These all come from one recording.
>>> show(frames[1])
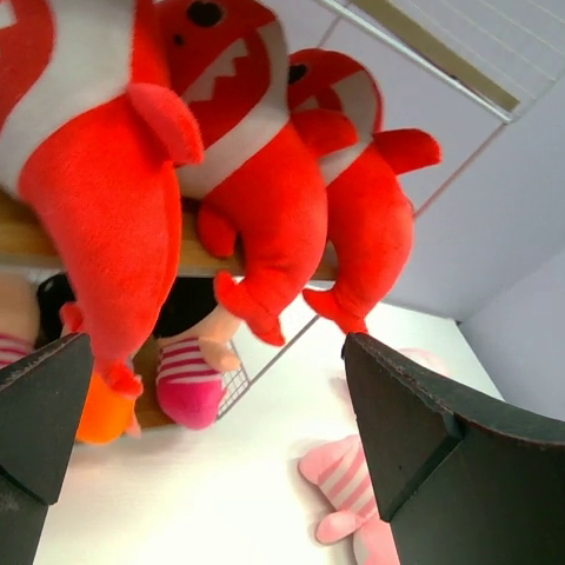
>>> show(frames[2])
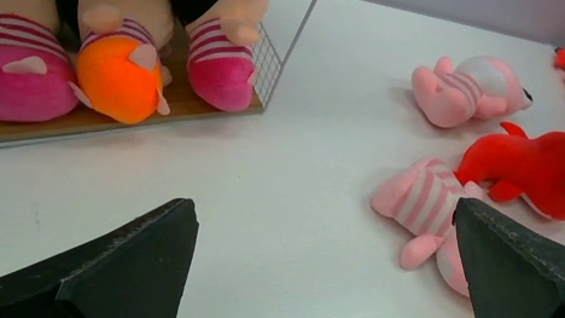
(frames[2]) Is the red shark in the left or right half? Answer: right
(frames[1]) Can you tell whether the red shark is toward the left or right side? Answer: left
